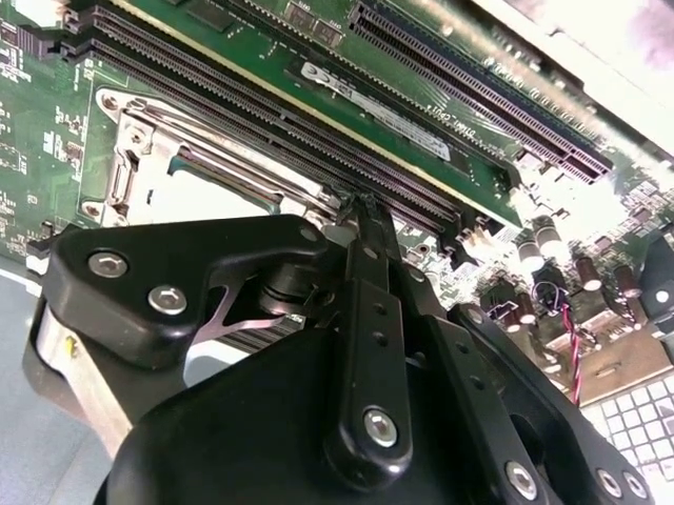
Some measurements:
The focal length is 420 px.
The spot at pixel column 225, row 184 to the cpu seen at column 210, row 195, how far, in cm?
0.8 centimeters or so.
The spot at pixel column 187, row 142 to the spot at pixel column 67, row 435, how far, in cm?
14.0 centimeters or so.
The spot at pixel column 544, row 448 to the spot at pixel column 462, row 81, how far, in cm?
9.3 centimeters or so.
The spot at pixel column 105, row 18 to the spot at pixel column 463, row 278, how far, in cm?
15.7 centimeters or so.
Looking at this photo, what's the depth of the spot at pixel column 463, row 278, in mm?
Around 179 millimeters.
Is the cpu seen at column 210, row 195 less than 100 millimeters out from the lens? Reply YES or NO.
NO.
